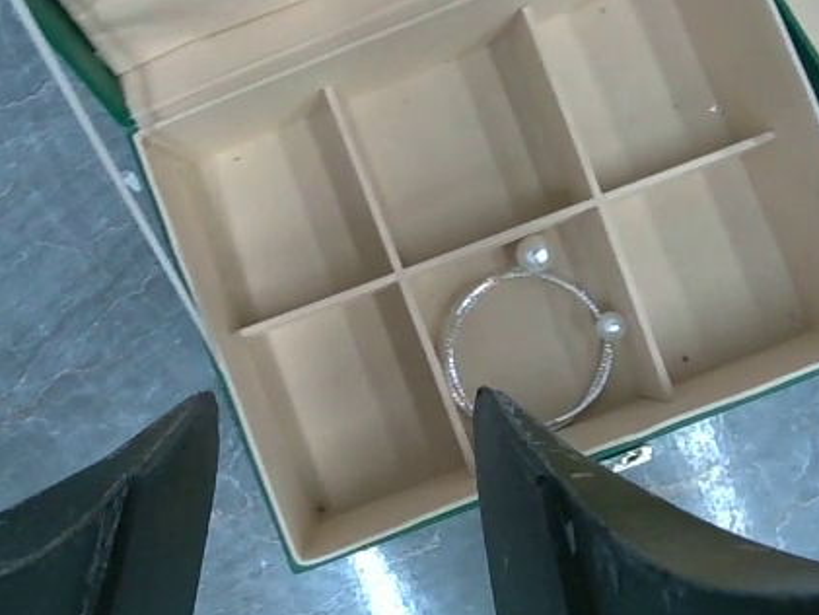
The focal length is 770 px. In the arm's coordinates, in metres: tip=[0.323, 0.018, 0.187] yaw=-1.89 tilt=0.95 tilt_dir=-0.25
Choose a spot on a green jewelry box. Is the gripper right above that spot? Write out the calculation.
Green jewelry box: pixel (399, 61)
Going straight down, the gripper lands at: (385, 384)
Offset right in the image ≈ 0.008 m
Offset up in the image ≈ 0.128 m
Image right, in the arm's axes = (cos(yaw), sin(yaw)) = (cos(-1.89), sin(-1.89)) = (-0.314, -0.949)
Image up, in the arm's axes = (-sin(yaw), cos(yaw)) = (0.949, -0.314)
Move = offset right × image right + offset up × image up = 0.008 × (-0.314, -0.949) + 0.128 × (0.949, -0.314) = (0.119, -0.048) m
Goal = tip + move = (0.323, 0.018) + (0.119, -0.048) = (0.442, -0.030) m
Distance to move = √(0.119² + (-0.048)²) = 0.128 m
Lined up (within 0.02 m)? 0.128 ≥ 0.02, so no
